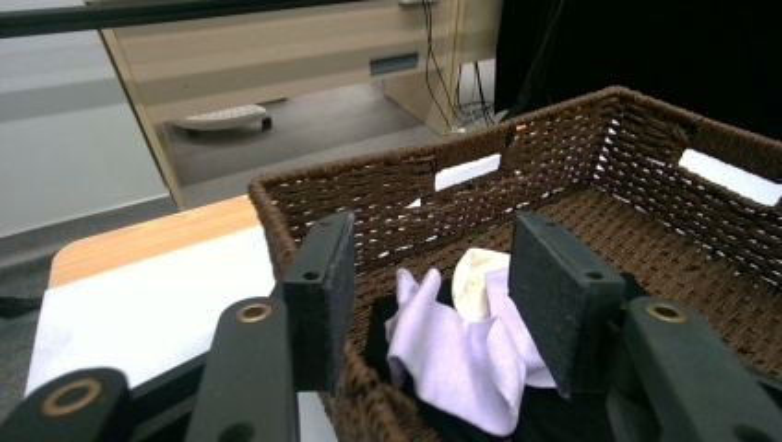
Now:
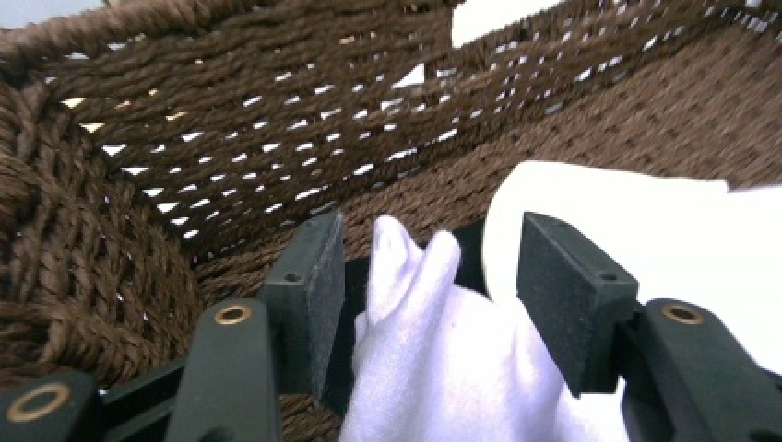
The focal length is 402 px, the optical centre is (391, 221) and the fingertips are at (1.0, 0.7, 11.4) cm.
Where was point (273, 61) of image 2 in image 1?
[354, 191]
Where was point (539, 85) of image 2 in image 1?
[482, 213]
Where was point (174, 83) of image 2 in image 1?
[313, 198]
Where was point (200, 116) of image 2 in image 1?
[317, 214]
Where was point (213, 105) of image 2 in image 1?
[324, 209]
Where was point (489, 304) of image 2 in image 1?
[456, 314]
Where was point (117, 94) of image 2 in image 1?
[290, 200]
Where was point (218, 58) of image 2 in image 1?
[333, 188]
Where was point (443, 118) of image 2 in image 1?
[429, 227]
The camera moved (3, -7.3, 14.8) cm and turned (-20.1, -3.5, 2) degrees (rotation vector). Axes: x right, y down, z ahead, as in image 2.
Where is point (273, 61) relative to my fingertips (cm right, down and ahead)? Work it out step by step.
Same point in image 1: (354, 191)
Lens distortion: small
With the camera's turn undone = (354, 191) rotated by (20.1, 3.5, -2) degrees = (373, 40)
Parallax in x = 373 − 273 = 100 px
Pixels from centre = 373 − 391 = -18 px
Depth = (focal length × move right − pixels from centre × move ahead) / parallax = (402 × 3 − (-18) × 14.8) / 100 = (1206 − (-266.4)) / 100 = 1472.4 / 100 = 14.7 cm
Right of the camera = (x − centre x) × depth / focal length = (273 − 391) × 14.7 / 402 = -4.3 cm
Down from the camera = (y − centre y) × depth / focal length = (61 − 221) × 14.7 / 402 = -5.9 cm
Offset = (right, down, depth) − fingertips = (-4.3, -5.9, 14.7) − (1.0, 0.7, 11.4) = (-5.3, -6.6, 3.3) cm
Between the fingers? no
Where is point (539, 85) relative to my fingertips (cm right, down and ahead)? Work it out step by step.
Same point in image 1: (482, 213)
Lens distortion: small
With the camera's turn undone = (482, 213) rotated by (20.1, 3.5, -2) degrees = (513, 59)
Parallax in x = 513 − 539 = -26 px
Pixels from centre = 513 − 391 = 122 px
Depth = (focal length × move right − pixels from centre × move ahead) / parallax = (402 × 3 − 122 × 14.8) / (-26) = (1206 − 1805.6) / (-26) = -599.6 / (-26) = 23.1 cm
Right of the camera = (x − centre x) × depth / focal length = (539 − 391) × 23.1 / 402 = 8.5 cm
Down from the camera = (y − centre y) × depth / focal length = (85 − 221) × 23.1 / 402 = -7.8 cm
Offset = (right, down, depth) − fingertips = (8.5, -7.8, 23.1) − (1.0, 0.7, 11.4) = (7.5, -8.5, 11.7) cm
Between the fingers? no
